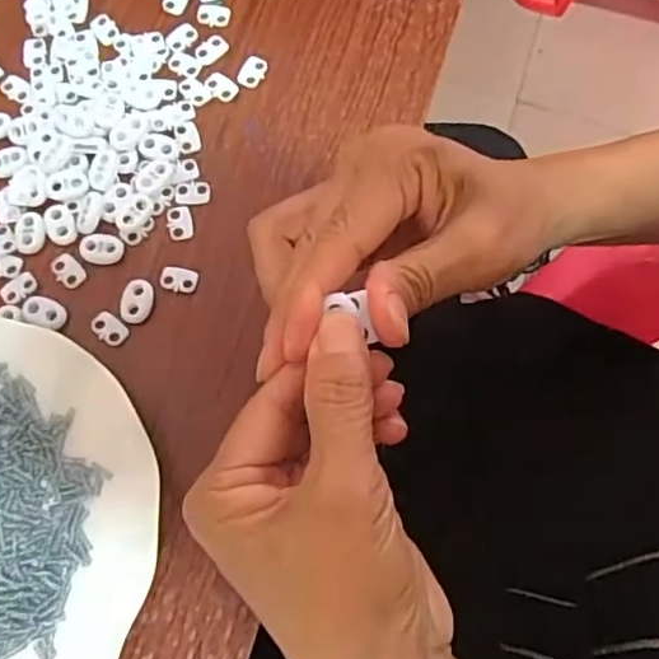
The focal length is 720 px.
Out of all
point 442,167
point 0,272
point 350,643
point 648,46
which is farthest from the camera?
point 648,46

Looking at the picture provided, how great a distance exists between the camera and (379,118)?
39.6 centimetres

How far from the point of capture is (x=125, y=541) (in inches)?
12.67

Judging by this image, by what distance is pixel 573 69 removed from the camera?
3.252 feet

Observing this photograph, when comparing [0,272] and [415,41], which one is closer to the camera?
[0,272]

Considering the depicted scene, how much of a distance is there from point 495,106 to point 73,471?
2.652 feet

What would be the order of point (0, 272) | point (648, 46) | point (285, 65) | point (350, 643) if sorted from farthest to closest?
point (648, 46), point (285, 65), point (0, 272), point (350, 643)

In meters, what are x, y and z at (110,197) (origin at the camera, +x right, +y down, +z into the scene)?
(-0.116, -0.069, 0.369)

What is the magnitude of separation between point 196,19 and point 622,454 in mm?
337

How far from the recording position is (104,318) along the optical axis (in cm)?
35.9

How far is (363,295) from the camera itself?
0.25m

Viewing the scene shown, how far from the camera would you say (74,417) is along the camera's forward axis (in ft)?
1.10

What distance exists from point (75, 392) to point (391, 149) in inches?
7.52

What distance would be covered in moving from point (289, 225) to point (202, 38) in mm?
185

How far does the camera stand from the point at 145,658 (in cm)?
32.6

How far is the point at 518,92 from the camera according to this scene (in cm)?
97.5

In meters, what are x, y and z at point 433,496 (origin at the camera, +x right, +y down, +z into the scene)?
(0.057, 0.092, 0.405)

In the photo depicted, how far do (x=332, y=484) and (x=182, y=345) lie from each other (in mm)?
171

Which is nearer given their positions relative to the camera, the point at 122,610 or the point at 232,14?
the point at 122,610

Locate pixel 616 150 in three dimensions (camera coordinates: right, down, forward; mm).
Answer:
(130, -82, 332)

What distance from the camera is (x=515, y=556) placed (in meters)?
0.38

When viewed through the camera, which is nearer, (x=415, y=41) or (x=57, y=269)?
(x=57, y=269)

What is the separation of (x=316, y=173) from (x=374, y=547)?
23.2 centimetres
